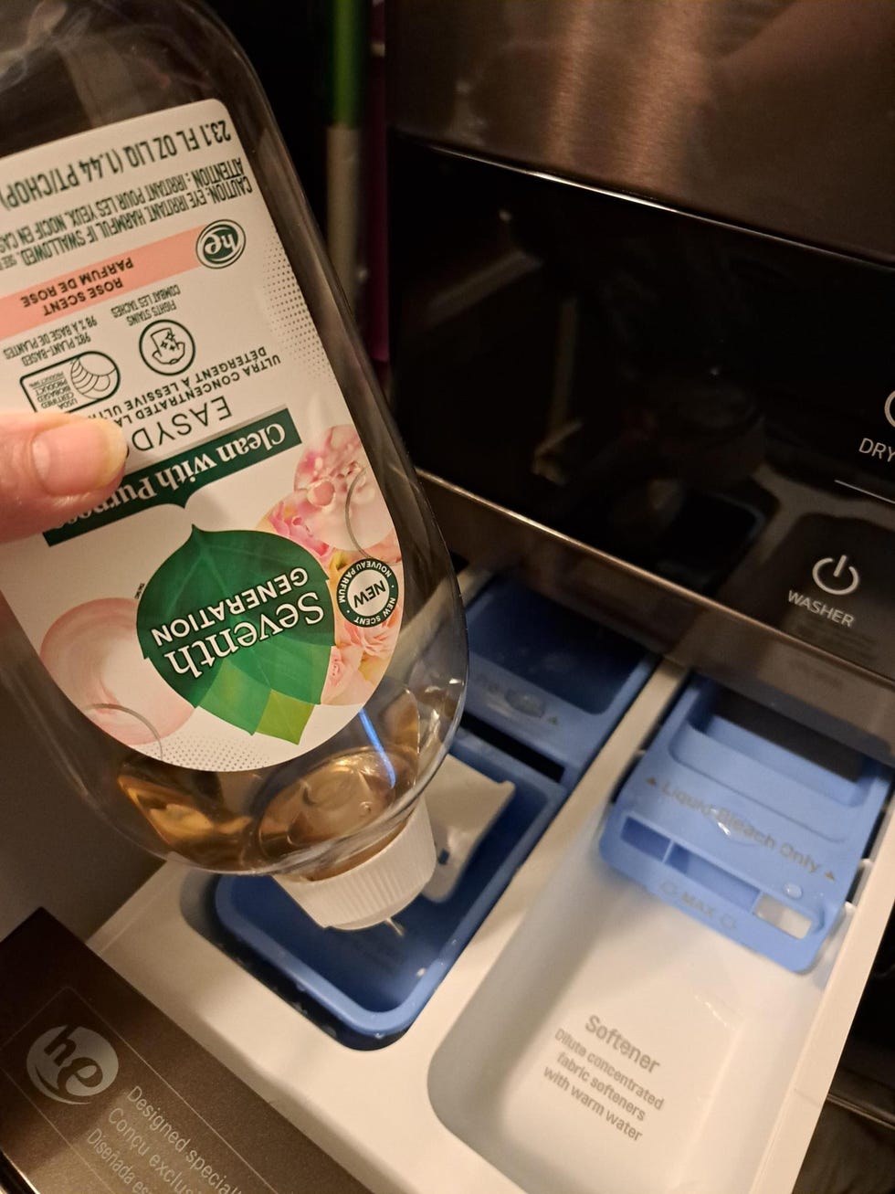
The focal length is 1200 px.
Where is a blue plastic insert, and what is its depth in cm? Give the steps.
Location: (498, 738)
Opposite edges: (304, 1010), (602, 630)
Size in pixels = sqrt((602 - 304)**2 + (1010 - 630)**2) = 483 px
Real size ~ 16.1 cm
Depth = focal length * real size / size in pixels = 1200 * 16.1 / 483 = 40.0 cm
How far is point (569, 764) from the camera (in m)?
0.403
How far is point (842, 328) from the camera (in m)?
0.300
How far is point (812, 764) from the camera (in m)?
0.424
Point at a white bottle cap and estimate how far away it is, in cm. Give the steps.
Location: (370, 880)
Opposite edges: (308, 914), (435, 847)
Size in pixels = sqrt((435 - 308)**2 + (914 - 847)**2) = 144 px
Real size ~ 4.0 cm
Depth = focal length * real size / size in pixels = 1200 * 4.0 / 144 = 33.3 cm
